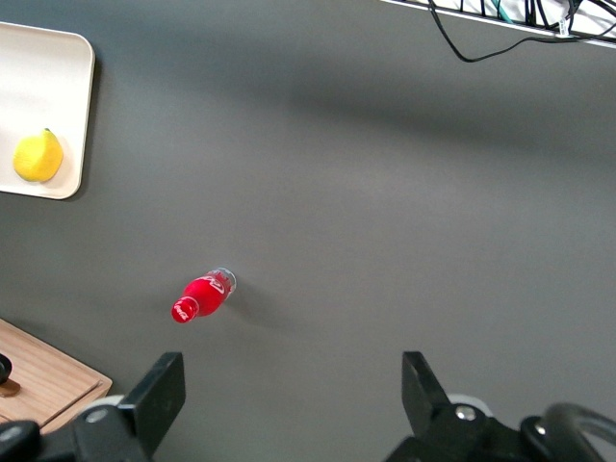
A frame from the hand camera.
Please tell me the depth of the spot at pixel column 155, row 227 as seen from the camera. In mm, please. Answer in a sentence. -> The camera sees the spot at pixel column 155, row 227 at a depth of 648 mm.
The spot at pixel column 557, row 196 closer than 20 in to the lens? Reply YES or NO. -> NO
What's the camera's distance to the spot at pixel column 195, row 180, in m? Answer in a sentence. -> Looking through the camera, the spot at pixel column 195, row 180 is about 0.639 m away.
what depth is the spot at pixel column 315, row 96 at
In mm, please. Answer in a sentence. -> Seen from the camera, the spot at pixel column 315, row 96 lies at a depth of 621 mm.
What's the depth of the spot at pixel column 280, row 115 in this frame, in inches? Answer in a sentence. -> Seen from the camera, the spot at pixel column 280, row 115 lies at a depth of 24.6 in.
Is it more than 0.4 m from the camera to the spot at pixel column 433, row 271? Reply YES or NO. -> YES
